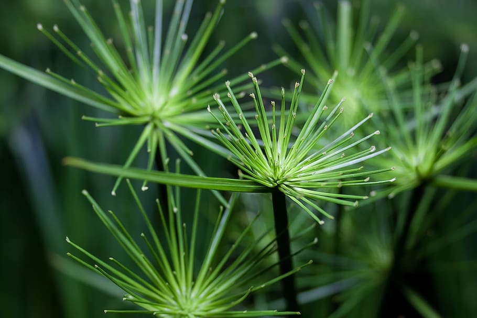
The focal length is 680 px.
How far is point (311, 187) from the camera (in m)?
0.268
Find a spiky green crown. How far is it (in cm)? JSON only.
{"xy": [297, 151], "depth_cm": 27.4}
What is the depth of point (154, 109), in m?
0.327
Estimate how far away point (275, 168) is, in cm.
26.6
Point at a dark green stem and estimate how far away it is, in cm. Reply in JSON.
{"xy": [284, 248], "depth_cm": 28.8}
